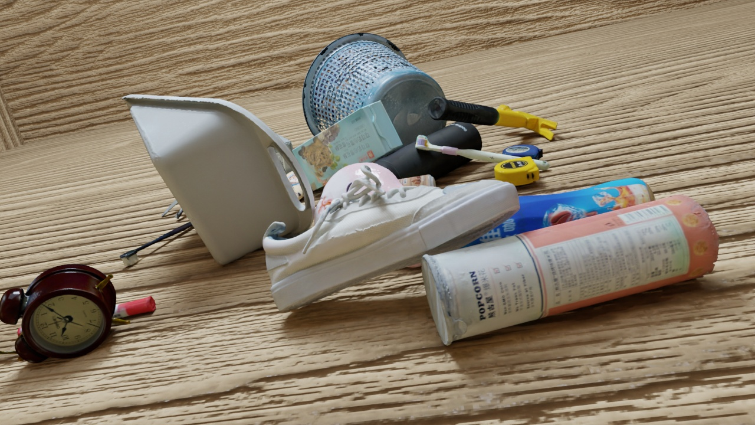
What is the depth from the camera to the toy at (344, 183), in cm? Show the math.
Edges: (314, 212), (432, 177)
Physical size across the view ≈ 13.6 cm
Apparent size = √((432 - 314)² + (212 - 177)²) = 123 px
Focal length ≈ 540 px
Distance from the camera = focal length · physical size / apparent size = 540 · 13.6 / 123 = 59.7 cm
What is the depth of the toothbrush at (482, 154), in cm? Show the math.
Edges: (415, 141), (548, 168)
Physical size across the view ≈ 19.1 cm
Apparent size = √((548 - 415)² + (168 - 141)²) = 136 px
Distance from the camera = focal length · physical size / apparent size = 540 · 19.1 / 136 = 75.8 cm
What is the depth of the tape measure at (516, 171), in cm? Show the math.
Edges: (494, 175), (539, 169)
Physical size across the view ≈ 6.0 cm
Apparent size = √((539 - 494)² + (175 - 169)²) = 45 px
Distance from the camera = focal length · physical size / apparent size = 540 · 6.0 / 45 = 72.0 cm
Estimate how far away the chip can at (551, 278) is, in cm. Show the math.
Edges: (427, 302), (716, 233)
Physical size across the view ≈ 23.3 cm
Apparent size = √((716 - 427)² + (302 - 233)²) = 297 px
Distance from the camera = focal length · physical size / apparent size = 540 · 23.3 / 297 = 42.4 cm
